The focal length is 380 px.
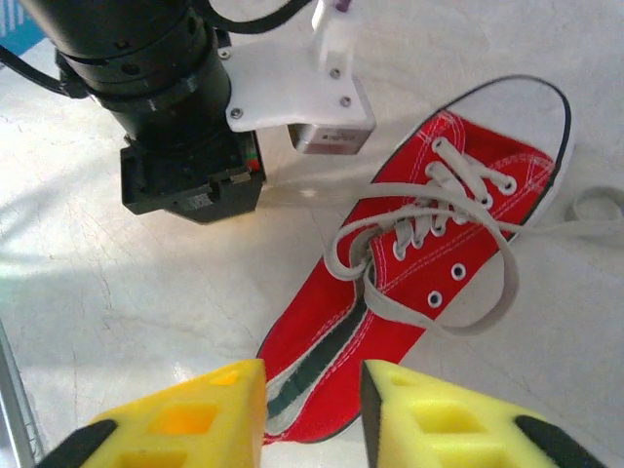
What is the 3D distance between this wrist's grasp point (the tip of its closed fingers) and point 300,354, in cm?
9.2

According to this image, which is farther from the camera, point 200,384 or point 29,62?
point 29,62

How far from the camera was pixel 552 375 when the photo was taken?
0.202 m

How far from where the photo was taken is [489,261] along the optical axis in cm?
23.0

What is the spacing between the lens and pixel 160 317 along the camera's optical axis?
0.865 ft

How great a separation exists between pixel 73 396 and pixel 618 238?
0.356 metres

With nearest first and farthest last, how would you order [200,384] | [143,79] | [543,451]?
[543,451]
[200,384]
[143,79]

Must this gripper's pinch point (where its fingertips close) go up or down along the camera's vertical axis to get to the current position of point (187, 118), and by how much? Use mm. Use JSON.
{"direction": "up", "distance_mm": 87}

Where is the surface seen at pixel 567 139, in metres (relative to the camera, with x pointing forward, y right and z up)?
(0.207, 0.142, 0.052)

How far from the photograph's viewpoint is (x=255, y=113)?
18.1 cm

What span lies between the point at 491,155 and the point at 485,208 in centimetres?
3.3

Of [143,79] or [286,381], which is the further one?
[286,381]

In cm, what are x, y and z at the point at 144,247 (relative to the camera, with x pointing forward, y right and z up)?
(28.7, -12.2, -0.9)

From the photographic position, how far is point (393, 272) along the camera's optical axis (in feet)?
0.583

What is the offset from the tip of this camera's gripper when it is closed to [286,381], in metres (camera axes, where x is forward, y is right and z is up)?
(0.081, -0.011, -0.031)

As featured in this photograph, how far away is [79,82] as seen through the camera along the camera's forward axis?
5.92 inches

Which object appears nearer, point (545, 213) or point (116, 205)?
point (545, 213)

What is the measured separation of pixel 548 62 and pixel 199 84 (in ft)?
0.821

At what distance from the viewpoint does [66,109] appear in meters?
0.363

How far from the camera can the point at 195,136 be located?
0.588 feet

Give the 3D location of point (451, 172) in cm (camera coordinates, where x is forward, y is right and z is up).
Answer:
(21.3, 8.0, 3.5)

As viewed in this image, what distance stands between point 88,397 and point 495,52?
37.8cm

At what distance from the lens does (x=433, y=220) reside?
195 millimetres

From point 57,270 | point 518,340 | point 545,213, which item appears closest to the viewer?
point 518,340

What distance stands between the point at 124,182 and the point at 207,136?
4.7 cm

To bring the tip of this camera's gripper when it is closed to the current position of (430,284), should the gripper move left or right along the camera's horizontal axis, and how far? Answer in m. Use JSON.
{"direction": "right", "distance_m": 0.060}

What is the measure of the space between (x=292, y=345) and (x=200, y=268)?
0.110 m
